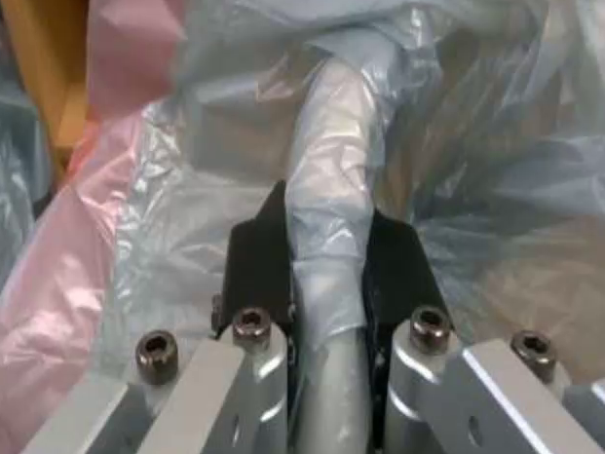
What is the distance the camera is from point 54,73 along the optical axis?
43.9cm

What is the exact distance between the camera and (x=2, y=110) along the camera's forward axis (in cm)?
38.4

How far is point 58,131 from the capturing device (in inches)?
17.91

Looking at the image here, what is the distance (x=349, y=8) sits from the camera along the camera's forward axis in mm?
133

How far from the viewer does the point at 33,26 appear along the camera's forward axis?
0.387 meters

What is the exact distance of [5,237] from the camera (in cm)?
37.1

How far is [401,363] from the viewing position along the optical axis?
93 millimetres

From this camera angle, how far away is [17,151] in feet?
1.312

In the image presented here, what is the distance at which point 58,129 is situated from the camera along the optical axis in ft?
1.495
